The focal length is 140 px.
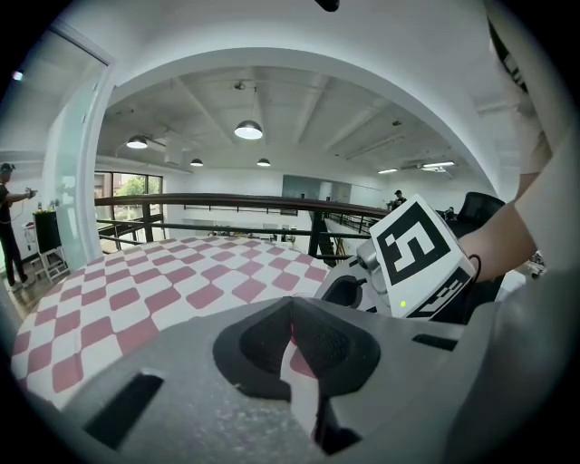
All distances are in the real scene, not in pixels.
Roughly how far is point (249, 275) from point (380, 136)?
561.7cm

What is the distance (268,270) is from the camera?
44.1 cm

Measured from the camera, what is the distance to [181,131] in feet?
11.63

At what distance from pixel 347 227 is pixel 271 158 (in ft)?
15.11

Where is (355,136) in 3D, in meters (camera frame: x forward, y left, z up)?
(4.125, -2.331, 3.360)

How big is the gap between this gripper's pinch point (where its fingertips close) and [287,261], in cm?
41.4

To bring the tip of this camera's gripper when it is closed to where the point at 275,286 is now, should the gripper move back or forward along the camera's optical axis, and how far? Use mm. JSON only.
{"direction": "forward", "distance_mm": 250}

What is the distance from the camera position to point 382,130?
324.3cm

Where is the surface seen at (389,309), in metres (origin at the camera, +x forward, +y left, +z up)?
(0.106, -0.096, -0.078)

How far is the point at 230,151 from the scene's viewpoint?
18.433 feet

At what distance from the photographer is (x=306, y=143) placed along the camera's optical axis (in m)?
5.58

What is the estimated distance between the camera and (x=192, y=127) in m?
3.48

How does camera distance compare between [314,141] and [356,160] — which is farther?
[356,160]

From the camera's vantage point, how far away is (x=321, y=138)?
16.111ft

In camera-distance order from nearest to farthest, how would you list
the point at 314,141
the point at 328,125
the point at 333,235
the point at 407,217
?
the point at 407,217 < the point at 333,235 < the point at 328,125 < the point at 314,141

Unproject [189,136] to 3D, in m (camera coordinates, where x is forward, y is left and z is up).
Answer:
(3.984, 3.873, 3.597)

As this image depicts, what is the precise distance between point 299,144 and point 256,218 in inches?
164.24

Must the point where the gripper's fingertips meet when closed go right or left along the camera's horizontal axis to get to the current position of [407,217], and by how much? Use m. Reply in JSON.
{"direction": "right", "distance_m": 0.094}

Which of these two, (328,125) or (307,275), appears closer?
(307,275)

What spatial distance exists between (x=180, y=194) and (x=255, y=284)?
92.4 cm

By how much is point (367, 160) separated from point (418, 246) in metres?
7.60

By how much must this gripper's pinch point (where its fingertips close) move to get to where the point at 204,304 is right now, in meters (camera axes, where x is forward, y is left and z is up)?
(0.144, 0.199, -0.114)

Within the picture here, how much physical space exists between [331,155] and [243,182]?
14.808 feet

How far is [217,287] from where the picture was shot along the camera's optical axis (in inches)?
12.55

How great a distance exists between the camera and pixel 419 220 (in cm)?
8.8

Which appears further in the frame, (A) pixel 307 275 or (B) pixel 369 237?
(B) pixel 369 237

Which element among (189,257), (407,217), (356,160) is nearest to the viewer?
(407,217)
